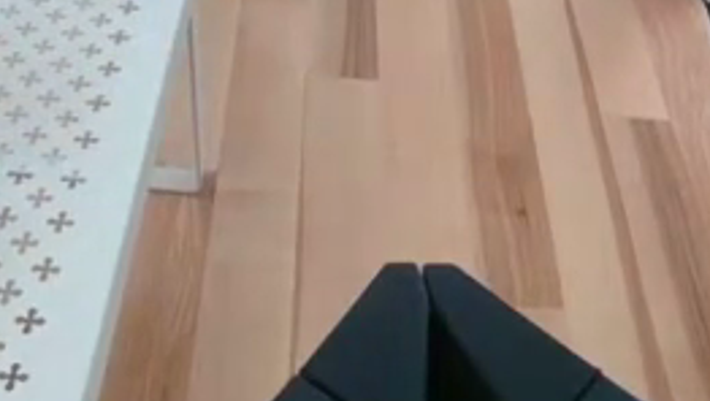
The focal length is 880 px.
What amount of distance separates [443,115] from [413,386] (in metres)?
0.488

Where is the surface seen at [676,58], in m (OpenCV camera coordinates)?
(0.228, -0.101, 0.619)

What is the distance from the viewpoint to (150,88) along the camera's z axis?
0.309m

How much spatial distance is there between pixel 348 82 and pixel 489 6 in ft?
0.457

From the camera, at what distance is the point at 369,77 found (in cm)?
56.8

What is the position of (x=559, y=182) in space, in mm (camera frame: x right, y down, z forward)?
(123, -11, 528)

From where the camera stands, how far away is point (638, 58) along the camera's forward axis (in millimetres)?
614

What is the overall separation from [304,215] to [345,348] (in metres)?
0.408

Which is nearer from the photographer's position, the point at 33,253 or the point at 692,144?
the point at 33,253

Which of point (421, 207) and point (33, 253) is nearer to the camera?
point (33, 253)

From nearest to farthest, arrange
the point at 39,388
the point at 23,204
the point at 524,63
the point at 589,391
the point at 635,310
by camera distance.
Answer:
the point at 589,391
the point at 39,388
the point at 23,204
the point at 635,310
the point at 524,63

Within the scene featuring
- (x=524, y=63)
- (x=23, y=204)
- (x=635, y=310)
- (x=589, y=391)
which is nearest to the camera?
(x=589, y=391)

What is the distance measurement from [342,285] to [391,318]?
374 mm

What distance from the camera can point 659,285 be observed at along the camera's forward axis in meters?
0.486

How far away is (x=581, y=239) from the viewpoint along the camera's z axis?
1.646 feet

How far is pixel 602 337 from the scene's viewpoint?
459 millimetres

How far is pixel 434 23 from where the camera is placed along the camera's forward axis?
0.613 meters

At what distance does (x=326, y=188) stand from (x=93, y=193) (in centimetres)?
23.3

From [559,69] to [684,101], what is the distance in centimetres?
8.5

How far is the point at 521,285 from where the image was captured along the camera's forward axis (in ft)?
1.559

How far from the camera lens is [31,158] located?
28.7 cm

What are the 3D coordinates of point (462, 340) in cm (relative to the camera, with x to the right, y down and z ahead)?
(1.0, 1.3, 8.4)

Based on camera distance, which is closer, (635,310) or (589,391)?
(589,391)
